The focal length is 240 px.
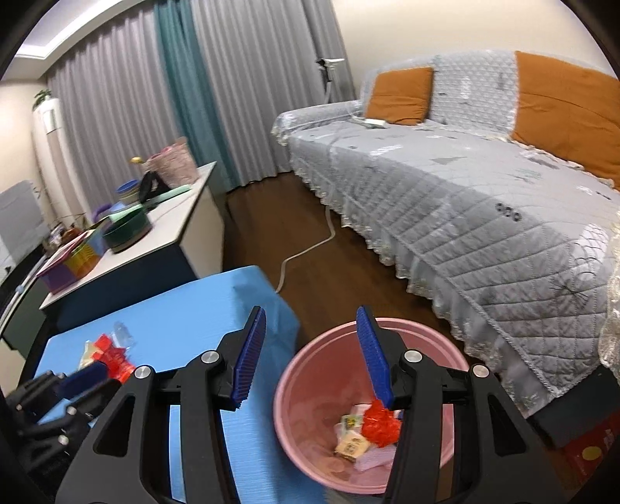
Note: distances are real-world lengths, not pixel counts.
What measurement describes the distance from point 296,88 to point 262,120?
0.459 meters

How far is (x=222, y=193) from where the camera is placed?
4.248 ft

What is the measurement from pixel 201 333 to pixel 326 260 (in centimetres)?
67.9

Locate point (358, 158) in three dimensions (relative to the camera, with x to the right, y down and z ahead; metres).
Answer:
(0.153, -0.301, 0.694)

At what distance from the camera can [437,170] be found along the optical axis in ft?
1.389

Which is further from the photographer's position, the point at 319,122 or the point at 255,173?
the point at 255,173

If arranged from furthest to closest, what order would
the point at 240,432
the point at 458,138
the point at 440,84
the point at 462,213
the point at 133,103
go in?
the point at 133,103, the point at 440,84, the point at 458,138, the point at 462,213, the point at 240,432

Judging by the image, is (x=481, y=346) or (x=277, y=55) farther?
(x=277, y=55)

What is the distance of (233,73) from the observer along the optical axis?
160.3 centimetres

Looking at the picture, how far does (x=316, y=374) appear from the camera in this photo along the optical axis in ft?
1.067

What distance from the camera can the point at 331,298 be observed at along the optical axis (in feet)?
2.596

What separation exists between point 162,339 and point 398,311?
2.045 ft

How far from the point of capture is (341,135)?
3.258 ft

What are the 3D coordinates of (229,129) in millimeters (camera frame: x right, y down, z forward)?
(-728, -1132, 1865)

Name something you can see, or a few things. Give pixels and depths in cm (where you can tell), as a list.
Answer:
- crumpled red wrapper (382, 424)
- blue table (174, 310): 39.2 cm
- pale cable (307, 250)
- pink bin (310, 380): 31.7 cm

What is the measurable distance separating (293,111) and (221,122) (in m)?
0.734

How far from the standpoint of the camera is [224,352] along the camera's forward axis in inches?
3.22

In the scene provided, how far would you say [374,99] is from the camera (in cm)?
125.3
